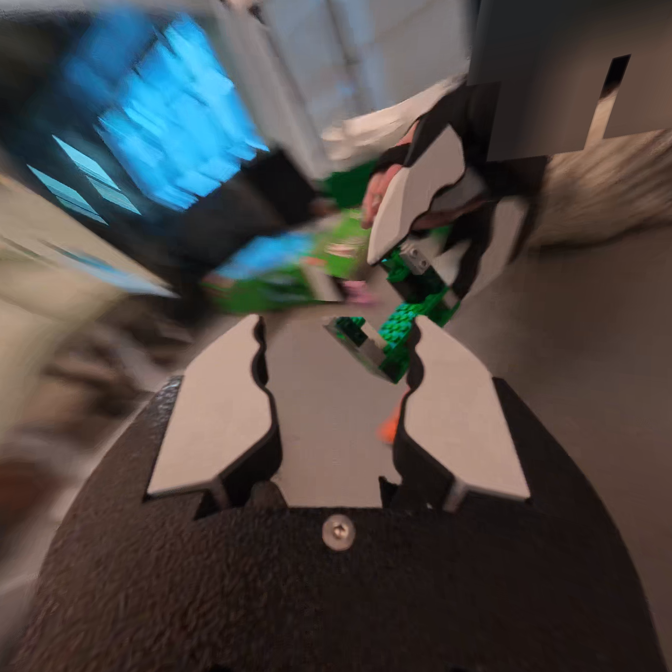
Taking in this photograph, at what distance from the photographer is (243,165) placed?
4.175 ft

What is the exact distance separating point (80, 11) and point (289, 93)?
2.101 m

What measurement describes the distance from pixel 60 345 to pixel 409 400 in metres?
0.333

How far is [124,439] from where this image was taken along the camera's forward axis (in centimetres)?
7.0

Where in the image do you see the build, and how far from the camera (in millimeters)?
(396, 323), 174 millimeters

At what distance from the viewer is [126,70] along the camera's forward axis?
312.7 centimetres

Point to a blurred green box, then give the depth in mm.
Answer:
[291, 269], 459 mm

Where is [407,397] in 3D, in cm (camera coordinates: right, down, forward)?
(2.1, 1.8, 8.3)

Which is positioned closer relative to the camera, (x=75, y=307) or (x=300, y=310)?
(x=75, y=307)

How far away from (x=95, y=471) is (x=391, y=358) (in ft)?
0.426

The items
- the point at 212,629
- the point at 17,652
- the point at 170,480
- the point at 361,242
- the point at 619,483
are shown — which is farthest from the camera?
the point at 361,242

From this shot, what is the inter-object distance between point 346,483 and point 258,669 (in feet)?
0.678

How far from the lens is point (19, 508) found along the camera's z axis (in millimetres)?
450

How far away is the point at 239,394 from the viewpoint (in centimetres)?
8.2

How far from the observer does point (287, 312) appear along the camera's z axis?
1.719 ft

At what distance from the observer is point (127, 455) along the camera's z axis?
0.066 metres

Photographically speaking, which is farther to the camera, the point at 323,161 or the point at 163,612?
the point at 323,161

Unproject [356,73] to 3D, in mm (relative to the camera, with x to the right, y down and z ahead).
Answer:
(251, -3168, 3400)

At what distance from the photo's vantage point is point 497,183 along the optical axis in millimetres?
186
